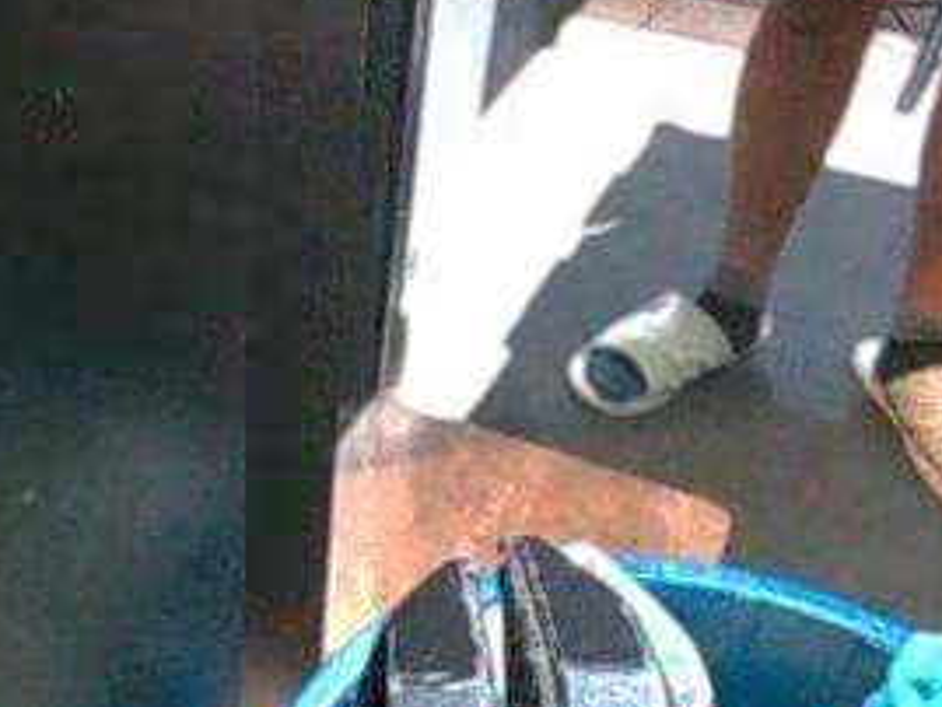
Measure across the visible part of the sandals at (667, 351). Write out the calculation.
Real span ~ 10.1 cm
Endpoints: (642, 309), (689, 387)
Apparent span = sqrt((689 - 642)**2 + (387 - 309)**2) = 91 px
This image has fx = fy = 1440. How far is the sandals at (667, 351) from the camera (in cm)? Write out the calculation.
Distance = focal length * real span / apparent span = 1440 * 10.1 / 91 = 159.8 cm
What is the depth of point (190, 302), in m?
0.375
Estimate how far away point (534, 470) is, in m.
1.466
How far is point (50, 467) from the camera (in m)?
0.324
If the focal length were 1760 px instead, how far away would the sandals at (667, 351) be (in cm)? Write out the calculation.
Distance = focal length * real span / apparent span = 1760 * 10.1 / 91 = 195.3 cm
